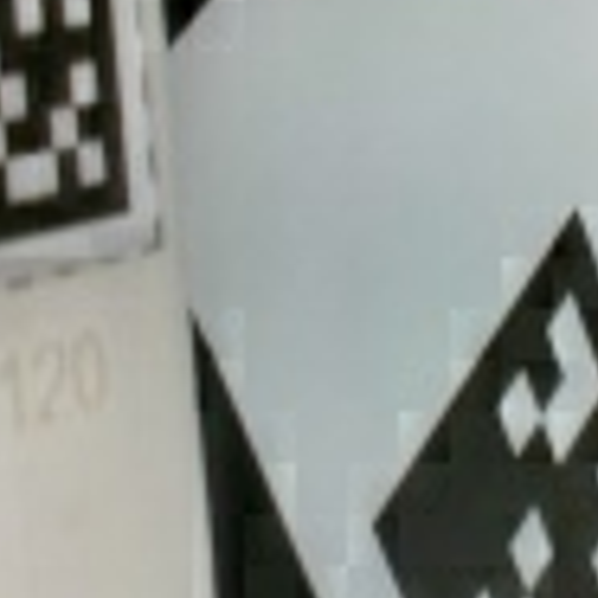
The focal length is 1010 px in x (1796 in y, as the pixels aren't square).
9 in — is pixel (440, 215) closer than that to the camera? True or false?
True.

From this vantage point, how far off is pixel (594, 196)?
Depth: 6.8 in.

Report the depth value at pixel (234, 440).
Around 6.0 in.

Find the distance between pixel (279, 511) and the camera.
Around 6.1 in.

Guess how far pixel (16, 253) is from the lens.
Approximately 4.5 in.

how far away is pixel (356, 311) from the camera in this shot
Estimated at 6.2 in.

